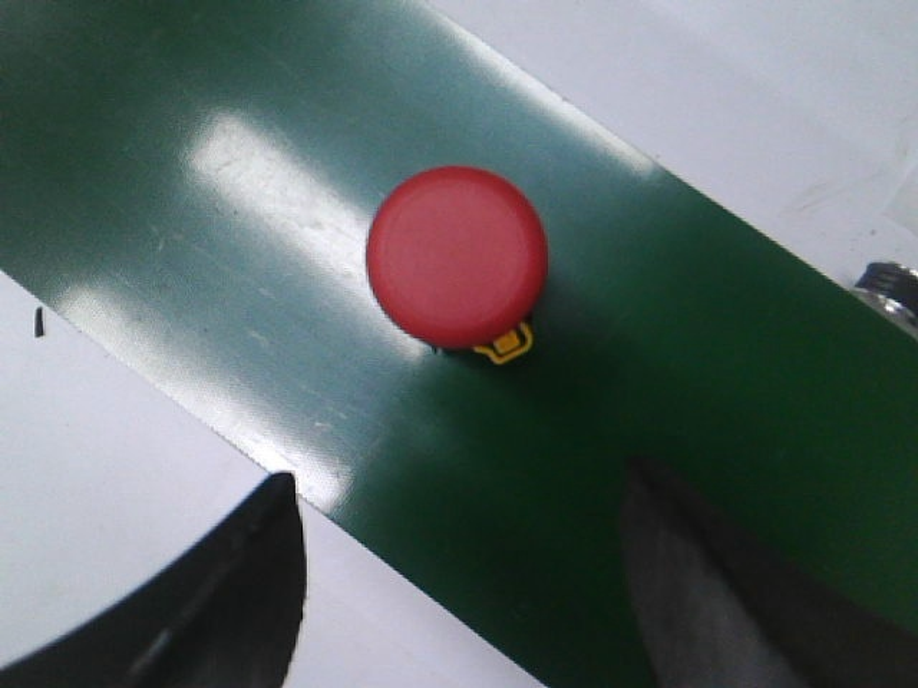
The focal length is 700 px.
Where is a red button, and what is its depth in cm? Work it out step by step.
Location: (456, 250)
Edges: (457, 166), (457, 347)
Apparent span = 347 - 166 = 181 px
Physical span ≈ 2.2 cm
Depth = focal length × physical span / apparent span = 700 × 2.2 / 181 = 8.5 cm
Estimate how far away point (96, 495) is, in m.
0.29
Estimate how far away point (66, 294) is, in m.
0.23
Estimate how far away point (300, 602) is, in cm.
10.9
